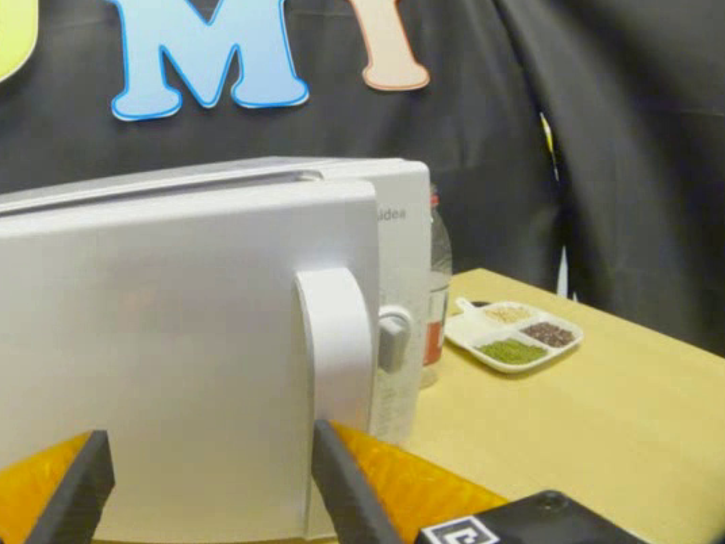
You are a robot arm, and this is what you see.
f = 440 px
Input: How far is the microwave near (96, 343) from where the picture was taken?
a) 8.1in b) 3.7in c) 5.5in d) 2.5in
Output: c) 5.5in
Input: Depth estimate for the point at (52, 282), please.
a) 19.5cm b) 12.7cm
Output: b) 12.7cm
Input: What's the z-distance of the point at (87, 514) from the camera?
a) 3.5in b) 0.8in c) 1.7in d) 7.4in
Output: a) 3.5in
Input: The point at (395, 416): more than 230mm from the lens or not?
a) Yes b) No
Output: a) Yes
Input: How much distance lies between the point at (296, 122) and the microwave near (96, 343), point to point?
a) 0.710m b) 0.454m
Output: a) 0.710m
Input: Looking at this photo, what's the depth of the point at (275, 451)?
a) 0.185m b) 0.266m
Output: a) 0.185m
